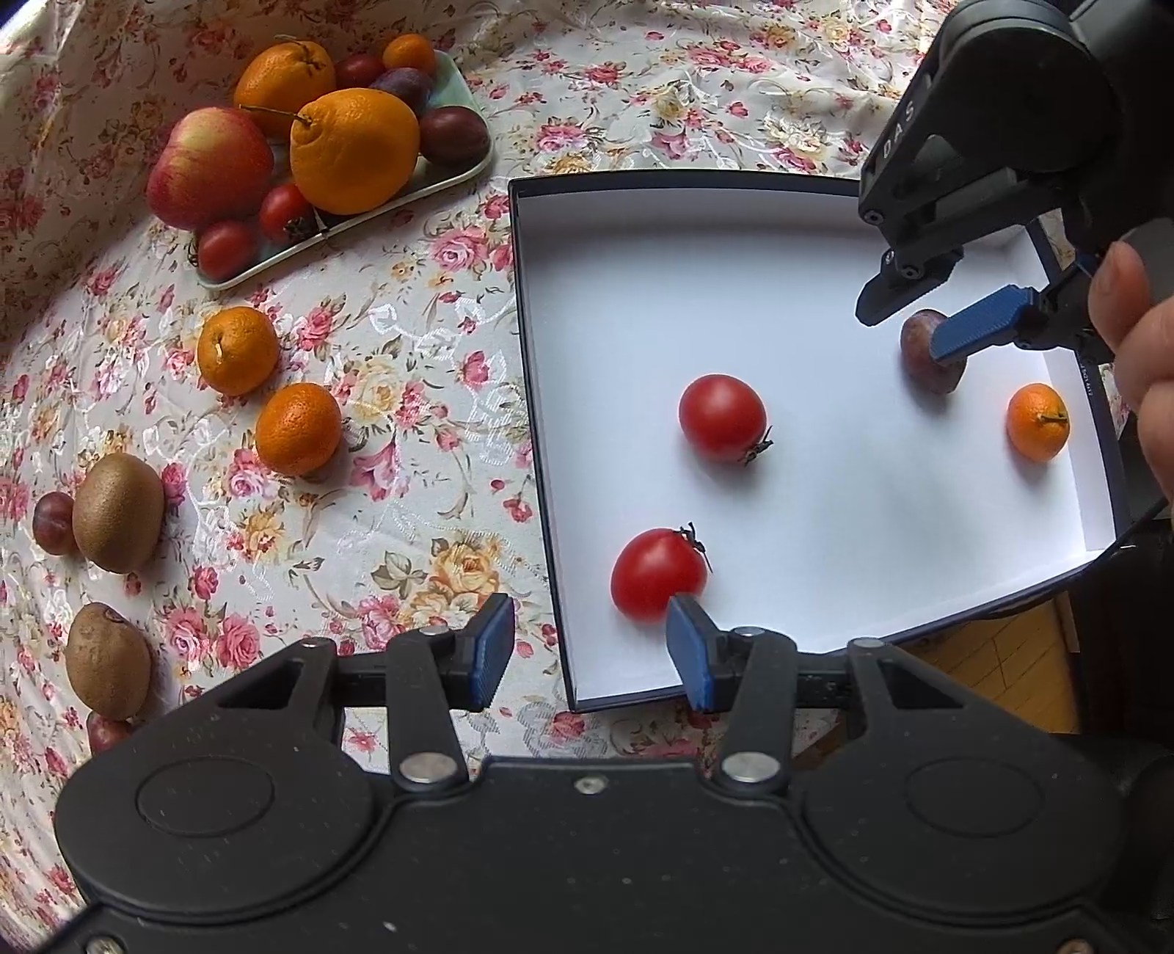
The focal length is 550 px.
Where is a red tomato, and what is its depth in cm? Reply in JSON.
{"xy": [657, 572], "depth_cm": 19.6}
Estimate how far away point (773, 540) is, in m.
0.226
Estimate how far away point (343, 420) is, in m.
0.230
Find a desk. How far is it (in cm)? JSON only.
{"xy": [411, 440], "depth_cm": 22.9}
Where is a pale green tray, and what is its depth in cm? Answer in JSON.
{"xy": [443, 179], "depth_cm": 25.7}
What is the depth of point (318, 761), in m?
0.056
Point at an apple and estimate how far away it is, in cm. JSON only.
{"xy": [209, 168], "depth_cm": 19.5}
